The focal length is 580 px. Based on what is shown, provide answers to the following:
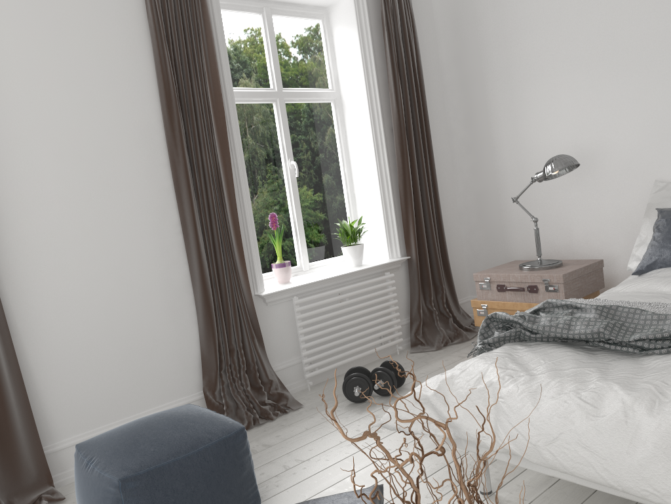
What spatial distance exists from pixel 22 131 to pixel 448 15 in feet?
10.7

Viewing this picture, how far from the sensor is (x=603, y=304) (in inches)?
90.3

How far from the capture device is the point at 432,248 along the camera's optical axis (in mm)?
4418

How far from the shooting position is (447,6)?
4560mm

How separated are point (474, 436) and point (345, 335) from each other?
208cm

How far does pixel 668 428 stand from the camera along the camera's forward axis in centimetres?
154

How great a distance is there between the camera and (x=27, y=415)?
106 inches

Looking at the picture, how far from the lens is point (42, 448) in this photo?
2720 millimetres

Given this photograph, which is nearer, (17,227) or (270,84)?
(17,227)

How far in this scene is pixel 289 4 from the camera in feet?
13.7

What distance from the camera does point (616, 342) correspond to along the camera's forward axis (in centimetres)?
207

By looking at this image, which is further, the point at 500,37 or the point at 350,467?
the point at 500,37

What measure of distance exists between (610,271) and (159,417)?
307cm

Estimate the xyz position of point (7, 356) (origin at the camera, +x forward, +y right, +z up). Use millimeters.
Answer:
(2640, -1490, -475)

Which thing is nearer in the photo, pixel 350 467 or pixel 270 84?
pixel 350 467

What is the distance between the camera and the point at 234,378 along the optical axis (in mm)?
3356

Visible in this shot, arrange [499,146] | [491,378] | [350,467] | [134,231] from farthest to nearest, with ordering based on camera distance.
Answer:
[499,146] → [134,231] → [350,467] → [491,378]

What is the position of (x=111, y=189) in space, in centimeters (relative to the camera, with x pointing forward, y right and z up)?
(302, -117, 32)

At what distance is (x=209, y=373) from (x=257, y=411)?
0.35m

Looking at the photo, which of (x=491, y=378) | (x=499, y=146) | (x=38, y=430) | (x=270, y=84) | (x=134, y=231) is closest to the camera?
(x=491, y=378)

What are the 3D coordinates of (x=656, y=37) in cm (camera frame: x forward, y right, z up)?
(347, 192, 128)

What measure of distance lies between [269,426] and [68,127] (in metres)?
1.88

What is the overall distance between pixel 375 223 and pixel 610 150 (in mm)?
1666
